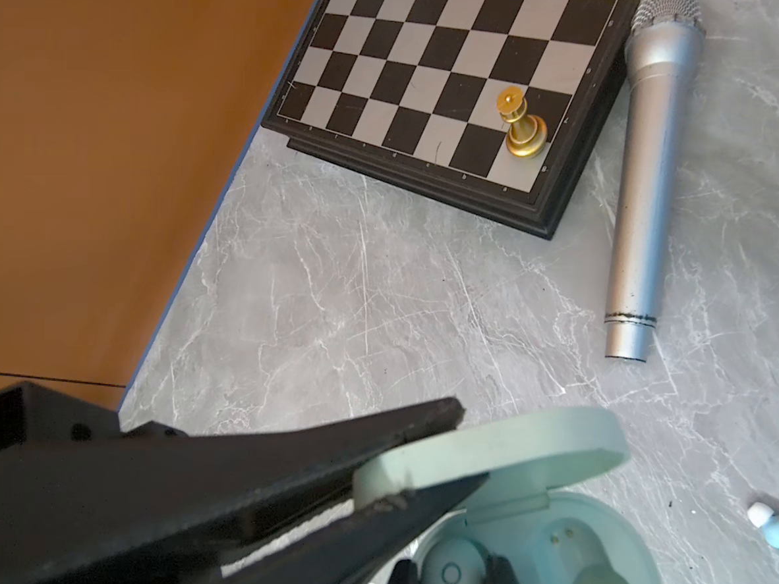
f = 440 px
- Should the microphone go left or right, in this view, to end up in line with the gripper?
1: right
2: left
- 2
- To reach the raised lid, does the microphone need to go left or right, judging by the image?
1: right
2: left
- 2
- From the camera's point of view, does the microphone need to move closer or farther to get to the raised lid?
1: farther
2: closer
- 2
